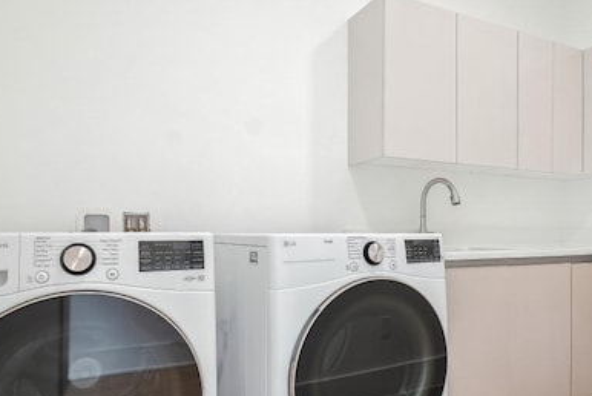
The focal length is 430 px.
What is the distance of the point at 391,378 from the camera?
1.30 meters

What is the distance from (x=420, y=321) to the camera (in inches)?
53.3

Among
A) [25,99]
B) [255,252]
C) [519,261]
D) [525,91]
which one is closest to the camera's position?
[255,252]

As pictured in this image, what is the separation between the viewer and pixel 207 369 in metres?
1.09

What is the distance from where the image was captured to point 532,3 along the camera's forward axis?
2919mm

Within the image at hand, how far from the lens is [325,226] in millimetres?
2115

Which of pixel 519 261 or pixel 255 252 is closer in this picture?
pixel 255 252

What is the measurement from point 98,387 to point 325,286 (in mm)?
634

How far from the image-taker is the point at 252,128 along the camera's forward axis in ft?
6.53

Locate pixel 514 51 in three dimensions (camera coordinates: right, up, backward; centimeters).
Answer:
(113, 75, -233)

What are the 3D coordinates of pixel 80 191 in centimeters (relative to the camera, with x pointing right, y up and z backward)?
(-82, 2, -165)

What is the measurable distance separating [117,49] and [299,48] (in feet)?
2.70

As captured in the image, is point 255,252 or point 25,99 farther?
point 25,99

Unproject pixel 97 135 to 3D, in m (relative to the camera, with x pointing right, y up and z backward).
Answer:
(-0.77, 0.23, -1.70)

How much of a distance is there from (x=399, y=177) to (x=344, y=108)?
0.47m

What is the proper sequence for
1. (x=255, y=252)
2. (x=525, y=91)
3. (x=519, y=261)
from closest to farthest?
(x=255, y=252)
(x=519, y=261)
(x=525, y=91)

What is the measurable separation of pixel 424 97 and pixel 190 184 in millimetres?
1131

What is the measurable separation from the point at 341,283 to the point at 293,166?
3.04ft

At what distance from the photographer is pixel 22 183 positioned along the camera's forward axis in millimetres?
1573

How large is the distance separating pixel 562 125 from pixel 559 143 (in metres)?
0.11

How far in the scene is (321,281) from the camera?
1216 mm

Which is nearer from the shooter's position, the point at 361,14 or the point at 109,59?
the point at 109,59

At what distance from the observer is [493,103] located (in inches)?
88.1
